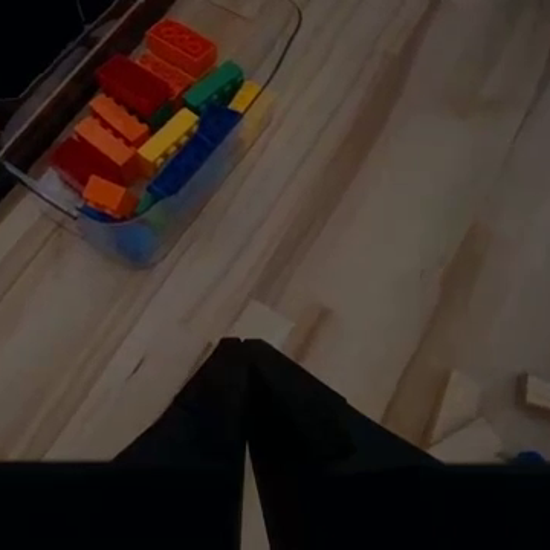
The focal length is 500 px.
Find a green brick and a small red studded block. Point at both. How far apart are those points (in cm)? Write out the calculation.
Green brick: pixel (211, 92), depth ≈ 46.8 cm
Small red studded block: pixel (174, 40), depth ≈ 50.6 cm
Difference across the image ≈ 7.8 cm
Depth difference = 50.6 − 46.8 = 3.8 cm
Total distance = √(difference across the image² + depth difference²) = √(7.8² + 3.8²) = 8.7 cm
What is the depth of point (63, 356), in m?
0.422
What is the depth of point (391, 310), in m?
0.425
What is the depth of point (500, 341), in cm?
41.0
